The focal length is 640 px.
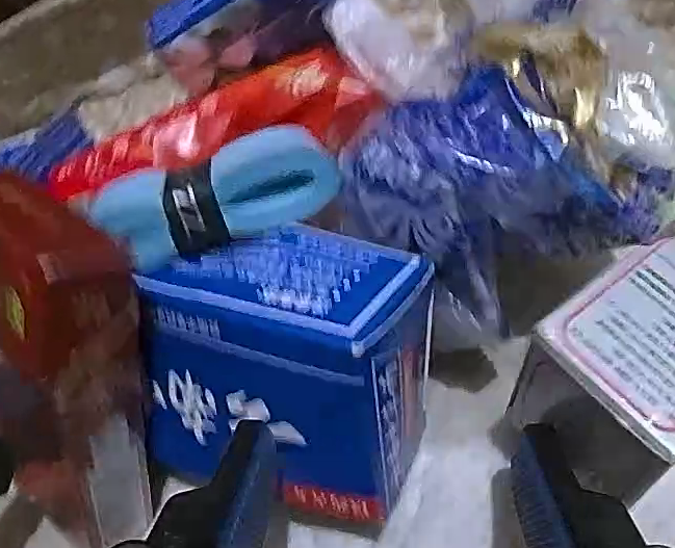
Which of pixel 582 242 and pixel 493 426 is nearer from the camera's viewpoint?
pixel 582 242

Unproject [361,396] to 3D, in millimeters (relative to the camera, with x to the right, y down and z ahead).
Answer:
(4, 22, 112)

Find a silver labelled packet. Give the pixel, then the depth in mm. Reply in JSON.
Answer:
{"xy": [664, 345], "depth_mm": 103}

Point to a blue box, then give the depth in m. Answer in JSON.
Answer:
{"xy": [289, 356], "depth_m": 0.116}

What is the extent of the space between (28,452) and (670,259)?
5.72 inches

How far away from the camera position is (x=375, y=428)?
0.12 m

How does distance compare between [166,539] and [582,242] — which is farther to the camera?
[582,242]

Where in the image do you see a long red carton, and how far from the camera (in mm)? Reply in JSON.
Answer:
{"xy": [216, 127], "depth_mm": 201}

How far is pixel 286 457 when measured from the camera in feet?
0.41

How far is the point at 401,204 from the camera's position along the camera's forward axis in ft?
0.42

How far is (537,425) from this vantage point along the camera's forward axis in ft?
0.36

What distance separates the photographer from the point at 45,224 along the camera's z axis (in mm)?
116

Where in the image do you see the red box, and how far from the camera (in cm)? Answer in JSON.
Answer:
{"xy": [8, 272], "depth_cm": 10.9}

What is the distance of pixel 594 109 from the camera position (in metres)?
0.11

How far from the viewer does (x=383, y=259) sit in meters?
0.13

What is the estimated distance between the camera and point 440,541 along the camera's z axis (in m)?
0.14

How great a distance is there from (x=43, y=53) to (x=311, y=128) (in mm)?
165

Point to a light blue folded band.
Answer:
(226, 192)

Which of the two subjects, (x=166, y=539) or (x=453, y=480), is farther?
(x=453, y=480)

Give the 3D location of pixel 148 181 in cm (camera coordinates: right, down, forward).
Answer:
(-4.5, -2.2, 14.5)

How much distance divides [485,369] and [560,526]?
69 millimetres

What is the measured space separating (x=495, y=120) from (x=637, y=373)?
0.05 metres
